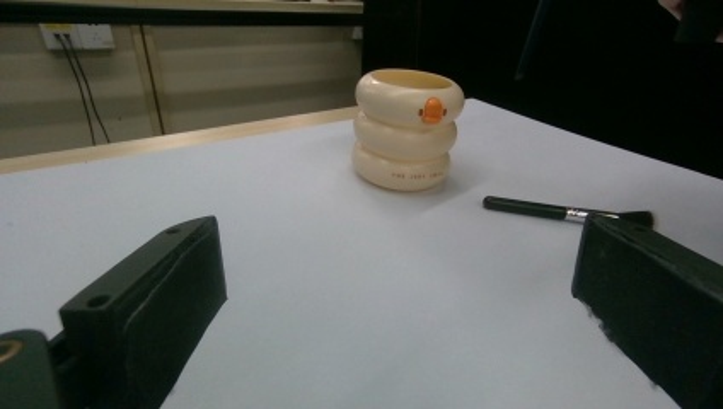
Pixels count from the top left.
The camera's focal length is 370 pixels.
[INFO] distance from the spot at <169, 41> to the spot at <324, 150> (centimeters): 121.9
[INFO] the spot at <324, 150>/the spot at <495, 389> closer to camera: spot at <495, 389>
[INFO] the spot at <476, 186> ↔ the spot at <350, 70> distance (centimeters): 163.2
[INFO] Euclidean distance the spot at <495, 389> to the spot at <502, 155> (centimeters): 33.5
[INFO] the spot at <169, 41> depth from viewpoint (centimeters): 132.1
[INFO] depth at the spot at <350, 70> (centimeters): 186.8
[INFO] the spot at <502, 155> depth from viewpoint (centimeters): 46.6
